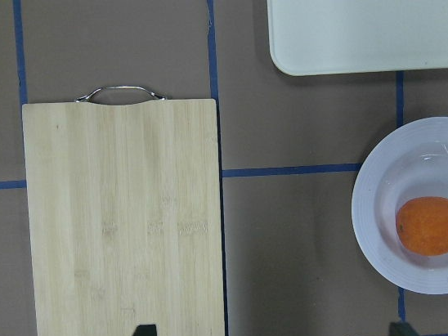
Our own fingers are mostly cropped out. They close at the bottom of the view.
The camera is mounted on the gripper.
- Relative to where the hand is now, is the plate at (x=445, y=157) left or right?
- right
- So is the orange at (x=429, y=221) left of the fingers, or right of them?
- right
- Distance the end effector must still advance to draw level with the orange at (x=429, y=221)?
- roughly 288 millimeters
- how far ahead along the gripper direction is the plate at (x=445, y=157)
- roughly 341 millimeters
